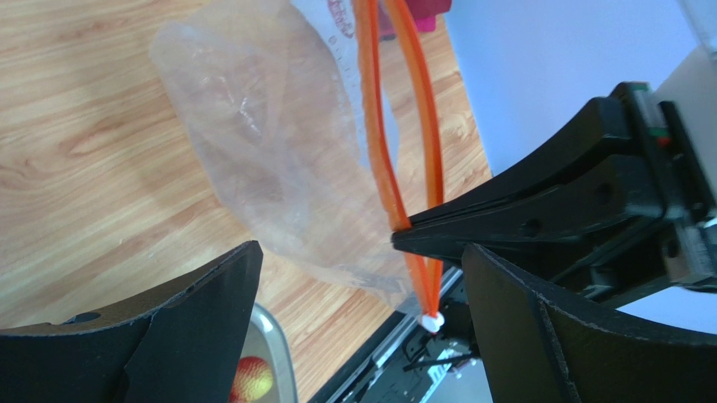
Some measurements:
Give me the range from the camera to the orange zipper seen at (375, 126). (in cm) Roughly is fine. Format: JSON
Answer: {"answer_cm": 19}
